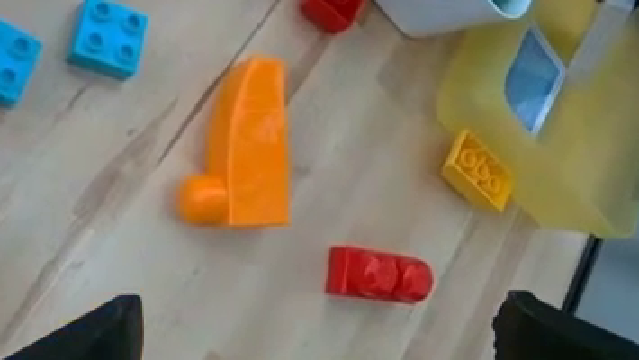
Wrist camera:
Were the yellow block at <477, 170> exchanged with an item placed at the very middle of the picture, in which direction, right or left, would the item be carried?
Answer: right
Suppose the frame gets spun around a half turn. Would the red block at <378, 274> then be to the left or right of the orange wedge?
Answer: left
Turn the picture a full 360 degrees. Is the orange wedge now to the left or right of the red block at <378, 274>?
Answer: left
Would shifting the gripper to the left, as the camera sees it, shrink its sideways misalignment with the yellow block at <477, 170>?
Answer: no
